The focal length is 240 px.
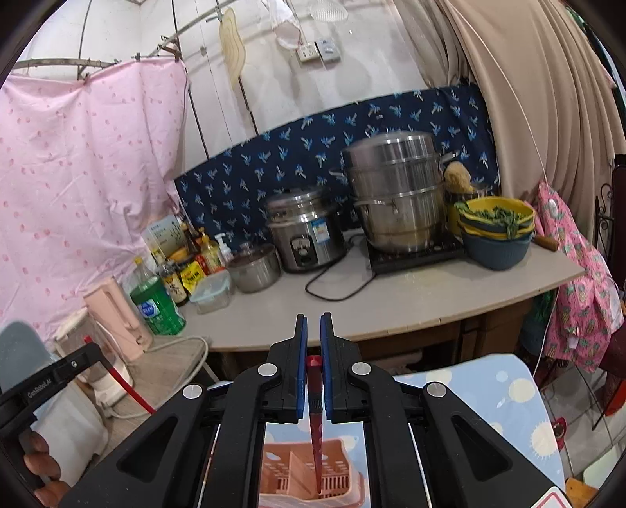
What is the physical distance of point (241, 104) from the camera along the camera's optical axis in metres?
0.915

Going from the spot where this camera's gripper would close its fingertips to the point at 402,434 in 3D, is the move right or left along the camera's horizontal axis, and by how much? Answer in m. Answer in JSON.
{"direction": "right", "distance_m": 0.019}

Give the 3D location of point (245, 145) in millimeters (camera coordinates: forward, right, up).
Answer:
(898, -286, 489)

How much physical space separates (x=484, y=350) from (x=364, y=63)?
1.216 m

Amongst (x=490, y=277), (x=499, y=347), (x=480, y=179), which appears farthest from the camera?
(x=480, y=179)

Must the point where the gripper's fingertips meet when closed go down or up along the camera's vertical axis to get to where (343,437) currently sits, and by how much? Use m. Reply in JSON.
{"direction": "down", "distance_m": 0.242}

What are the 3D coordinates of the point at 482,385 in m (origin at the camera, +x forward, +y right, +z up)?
(0.296, 0.281, -0.206)

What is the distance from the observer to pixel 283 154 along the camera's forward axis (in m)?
0.900

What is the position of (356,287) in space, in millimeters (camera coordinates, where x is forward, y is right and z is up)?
(651, 114, -67)

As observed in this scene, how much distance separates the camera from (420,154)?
517 millimetres

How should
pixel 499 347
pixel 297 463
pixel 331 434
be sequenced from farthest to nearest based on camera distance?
pixel 499 347
pixel 331 434
pixel 297 463

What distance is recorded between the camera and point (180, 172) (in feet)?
3.445

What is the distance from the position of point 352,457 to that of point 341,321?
31.2 cm

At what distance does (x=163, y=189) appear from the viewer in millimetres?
918

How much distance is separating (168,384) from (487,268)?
84.3 centimetres

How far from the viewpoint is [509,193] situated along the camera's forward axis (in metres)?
0.686

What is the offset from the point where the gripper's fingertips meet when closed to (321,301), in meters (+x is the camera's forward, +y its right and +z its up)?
(0.509, 0.016, -0.068)

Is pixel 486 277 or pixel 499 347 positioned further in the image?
pixel 499 347

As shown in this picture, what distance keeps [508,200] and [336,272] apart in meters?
0.598

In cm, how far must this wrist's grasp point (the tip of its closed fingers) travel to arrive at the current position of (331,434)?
31.1

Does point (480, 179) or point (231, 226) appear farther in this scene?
point (231, 226)

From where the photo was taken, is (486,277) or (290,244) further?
(290,244)

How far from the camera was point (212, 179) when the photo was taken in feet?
3.240

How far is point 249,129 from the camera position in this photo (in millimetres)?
968

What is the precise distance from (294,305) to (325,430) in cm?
37.5

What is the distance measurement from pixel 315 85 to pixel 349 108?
0.234 metres

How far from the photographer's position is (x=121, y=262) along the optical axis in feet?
2.292
